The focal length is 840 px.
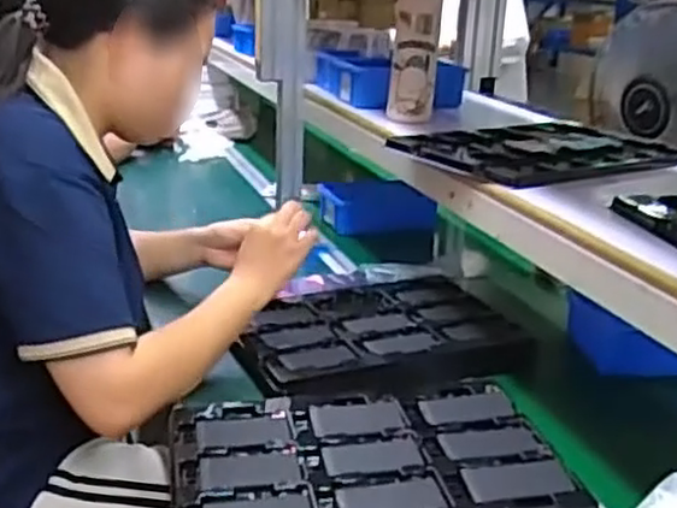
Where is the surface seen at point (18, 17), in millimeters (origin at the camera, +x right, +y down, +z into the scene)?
(-354, -261, 931)

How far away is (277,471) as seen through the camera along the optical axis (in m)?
0.707

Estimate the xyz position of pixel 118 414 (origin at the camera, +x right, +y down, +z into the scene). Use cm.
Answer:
(-23.2, 16.9, 87.1)

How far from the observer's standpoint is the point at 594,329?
1022 millimetres

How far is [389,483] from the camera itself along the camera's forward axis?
694mm

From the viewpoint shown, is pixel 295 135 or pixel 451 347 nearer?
pixel 451 347

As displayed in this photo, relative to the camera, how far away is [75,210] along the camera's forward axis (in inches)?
33.11

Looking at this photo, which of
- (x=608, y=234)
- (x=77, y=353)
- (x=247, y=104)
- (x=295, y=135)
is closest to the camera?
(x=608, y=234)

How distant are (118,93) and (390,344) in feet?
1.387

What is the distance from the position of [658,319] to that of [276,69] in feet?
3.073

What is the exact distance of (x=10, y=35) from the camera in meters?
0.920

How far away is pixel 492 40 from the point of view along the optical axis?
1.553m

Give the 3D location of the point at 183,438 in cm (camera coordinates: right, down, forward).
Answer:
(-14.1, 16.9, 75.6)

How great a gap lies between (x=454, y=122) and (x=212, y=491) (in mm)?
839

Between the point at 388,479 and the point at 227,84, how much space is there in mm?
1722

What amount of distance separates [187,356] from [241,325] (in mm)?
80

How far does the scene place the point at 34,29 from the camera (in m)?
0.940

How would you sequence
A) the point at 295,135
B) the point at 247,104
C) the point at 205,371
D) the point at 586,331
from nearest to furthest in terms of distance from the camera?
the point at 205,371, the point at 586,331, the point at 295,135, the point at 247,104

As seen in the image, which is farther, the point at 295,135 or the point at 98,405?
the point at 295,135

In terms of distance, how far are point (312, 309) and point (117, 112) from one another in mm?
334

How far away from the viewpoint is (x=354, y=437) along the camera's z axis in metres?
0.756

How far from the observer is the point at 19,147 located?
0.828m

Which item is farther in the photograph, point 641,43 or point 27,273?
point 641,43
